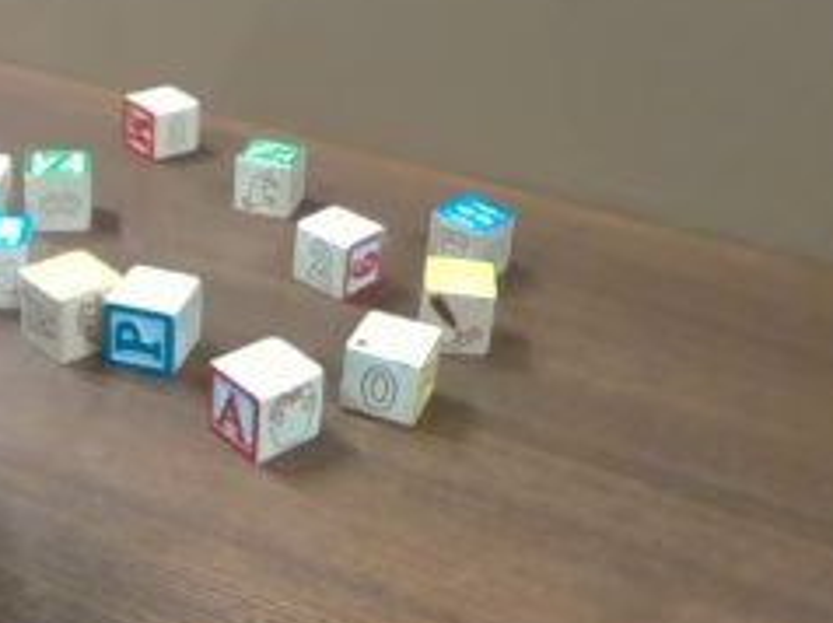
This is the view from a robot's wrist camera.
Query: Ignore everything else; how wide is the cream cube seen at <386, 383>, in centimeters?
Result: 3.5 centimeters
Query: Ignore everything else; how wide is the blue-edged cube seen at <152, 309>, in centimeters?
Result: 3.6 centimeters
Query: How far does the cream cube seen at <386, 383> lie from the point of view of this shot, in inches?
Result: 16.8 inches
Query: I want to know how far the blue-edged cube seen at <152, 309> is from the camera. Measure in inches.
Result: 17.1 inches
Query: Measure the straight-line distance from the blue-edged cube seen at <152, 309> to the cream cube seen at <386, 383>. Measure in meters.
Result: 0.094 meters
